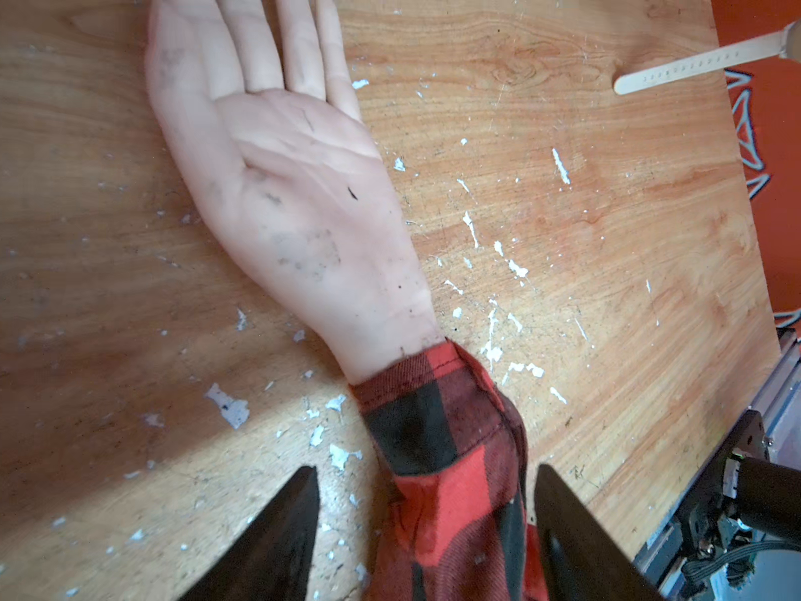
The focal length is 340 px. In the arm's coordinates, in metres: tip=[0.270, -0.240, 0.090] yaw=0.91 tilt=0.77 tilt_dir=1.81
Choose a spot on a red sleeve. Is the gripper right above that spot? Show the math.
Red sleeve: at (446, 428)
Spot straight below the gripper: (342, 419)
Offset right in the image ≈ 0.023 m
Offset up in the image ≈ 0.005 m (as if seen from straight overhead; perspective puts the point's pixel below the landing spot)
Image right, in the arm's axes = (cos(yaw), sin(yaw)) = (cos(0.91), sin(0.91)) = (0.614, 0.790)
Image up, in the arm's axes = (-sin(yaw), cos(yaw)) = (-0.790, 0.614)
Move = offset right × image right + offset up × image up = 0.023 × (0.614, 0.790) + 0.005 × (-0.790, 0.614) = (0.010, 0.021) m
Target = tip + move = (0.270, -0.240) + (0.010, 0.021) = (0.280, -0.219) m
Length of the move = √(0.010² + 0.021²) = 0.023 m
Lined up (within 0.02 m)? 0.023 ≥ 0.02, so no
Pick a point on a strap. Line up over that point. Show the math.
Strap: at (650, 76)
Spot straight below the gripper: (342, 419)
Offset right in the image ≈ 0.254 m
Offset up in the image ≈ 0.240 m
Image right, in the arm's axes = (cos(yaw), sin(yaw)) = (cos(0.91), sin(0.91)) = (0.614, 0.790)
Image up, in the arm's axes = (-sin(yaw), cos(yaw)) = (-0.790, 0.614)
Move = offset right × image right + offset up × image up = 0.254 × (0.614, 0.790) + 0.240 × (-0.790, 0.614) = (-0.034, 0.348) m
Target = tip + move = (0.270, -0.240) + (-0.034, 0.348) = (0.236, 0.108) m
Length of the move = √((-0.034)² + 0.348²) = 0.350 m
Lined up to begin with (within 0.02 m)? 0.350 ≥ 0.02, so no
